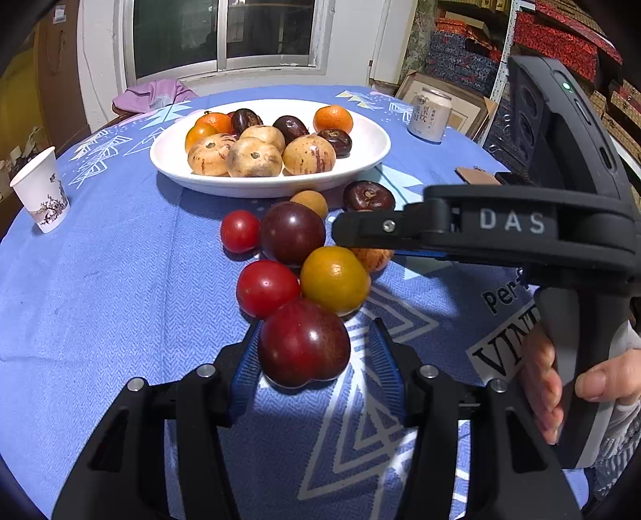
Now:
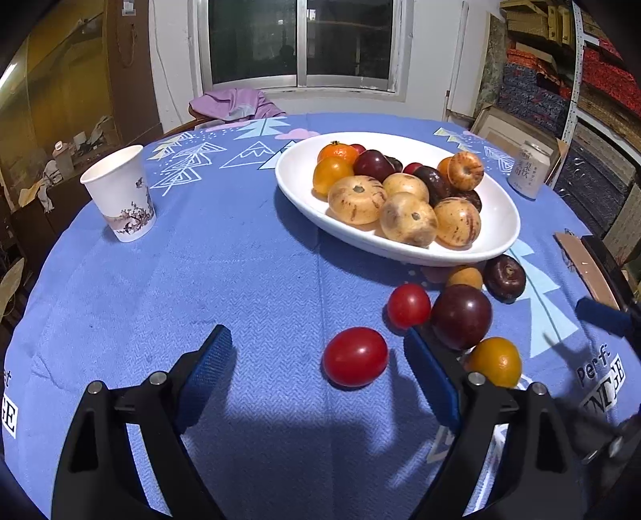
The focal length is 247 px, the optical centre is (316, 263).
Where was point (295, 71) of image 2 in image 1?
[215, 56]
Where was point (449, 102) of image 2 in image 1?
[372, 71]
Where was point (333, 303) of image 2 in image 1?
[182, 241]
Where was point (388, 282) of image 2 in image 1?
hidden
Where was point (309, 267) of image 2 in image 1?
[169, 216]
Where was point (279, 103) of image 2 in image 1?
[197, 89]
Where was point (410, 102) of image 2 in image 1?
[330, 74]
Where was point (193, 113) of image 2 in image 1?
[116, 110]
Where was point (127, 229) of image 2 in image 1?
[47, 220]
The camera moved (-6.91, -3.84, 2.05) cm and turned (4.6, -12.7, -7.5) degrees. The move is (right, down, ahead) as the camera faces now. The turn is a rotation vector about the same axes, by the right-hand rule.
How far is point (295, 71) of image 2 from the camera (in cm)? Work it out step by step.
In image 1: (215, 56)
Lens distortion: too large to triangulate
Depth ≈ 106.9 cm
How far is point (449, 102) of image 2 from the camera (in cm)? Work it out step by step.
In image 1: (372, 71)
Lens distortion: too large to triangulate
Depth ≈ 110.5 cm
